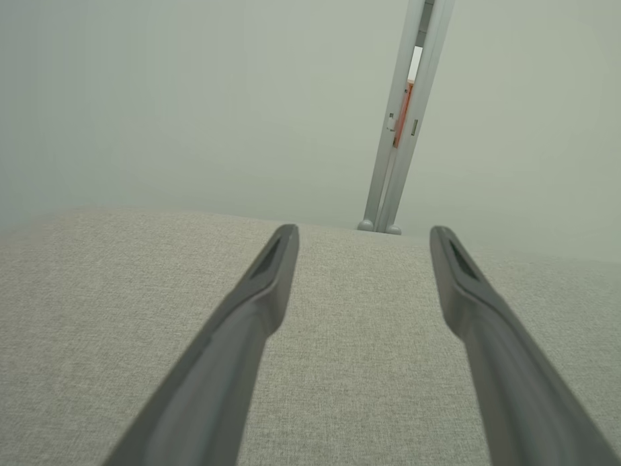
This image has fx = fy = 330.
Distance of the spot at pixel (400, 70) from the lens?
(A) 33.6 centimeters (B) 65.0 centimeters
(B)
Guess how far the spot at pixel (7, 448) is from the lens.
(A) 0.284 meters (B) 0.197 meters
(B)
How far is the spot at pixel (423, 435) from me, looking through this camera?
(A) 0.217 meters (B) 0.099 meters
(A)
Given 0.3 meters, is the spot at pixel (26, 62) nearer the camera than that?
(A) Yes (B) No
(B)
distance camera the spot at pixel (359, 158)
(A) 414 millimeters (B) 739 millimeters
(B)
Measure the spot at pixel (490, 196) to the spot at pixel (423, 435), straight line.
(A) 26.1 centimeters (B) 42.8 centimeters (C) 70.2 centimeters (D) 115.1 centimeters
(C)
